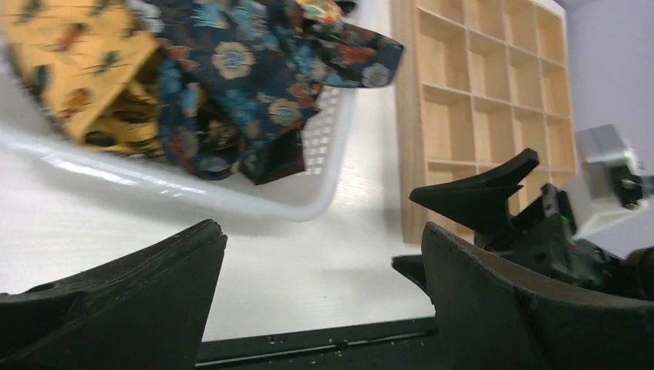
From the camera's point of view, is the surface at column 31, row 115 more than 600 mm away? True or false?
False
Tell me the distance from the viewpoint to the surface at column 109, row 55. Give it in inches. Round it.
8 in
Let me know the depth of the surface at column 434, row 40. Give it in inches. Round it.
21 in
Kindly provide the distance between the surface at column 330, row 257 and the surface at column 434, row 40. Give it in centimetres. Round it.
39 cm
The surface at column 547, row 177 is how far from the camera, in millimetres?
619 mm
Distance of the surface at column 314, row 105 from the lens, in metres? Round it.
0.28 m
